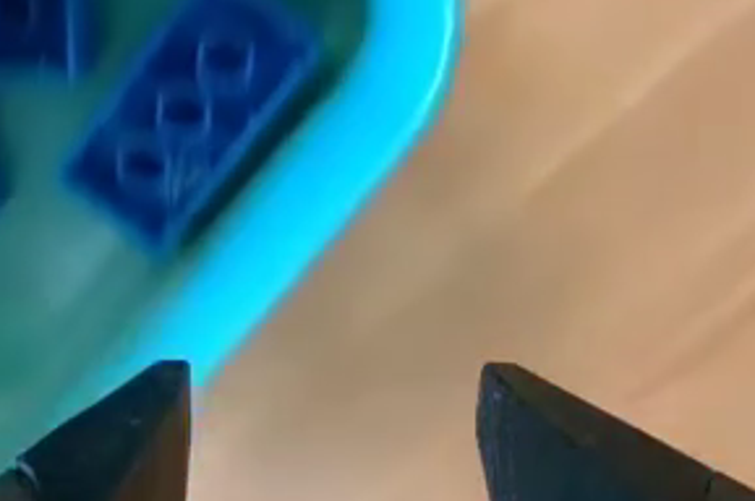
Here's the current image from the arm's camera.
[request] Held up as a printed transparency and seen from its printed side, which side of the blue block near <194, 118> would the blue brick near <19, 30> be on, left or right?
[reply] left
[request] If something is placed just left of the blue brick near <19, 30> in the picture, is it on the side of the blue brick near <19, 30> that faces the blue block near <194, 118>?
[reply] no
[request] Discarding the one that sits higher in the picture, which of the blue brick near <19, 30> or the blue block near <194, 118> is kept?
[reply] the blue block
